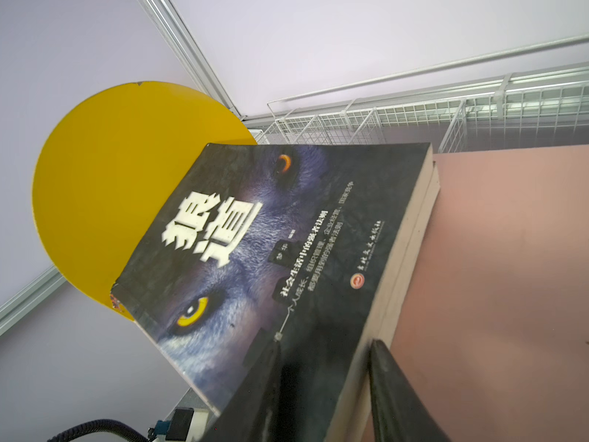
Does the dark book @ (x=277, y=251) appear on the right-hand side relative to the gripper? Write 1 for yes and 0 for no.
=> 0
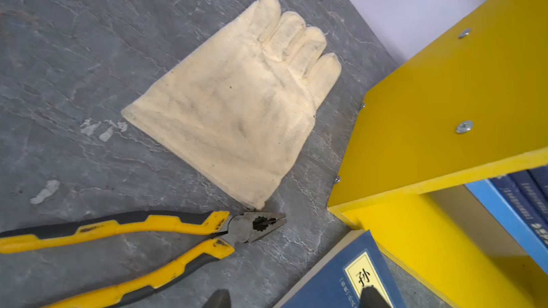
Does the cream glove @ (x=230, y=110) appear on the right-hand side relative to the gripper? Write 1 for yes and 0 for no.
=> 0
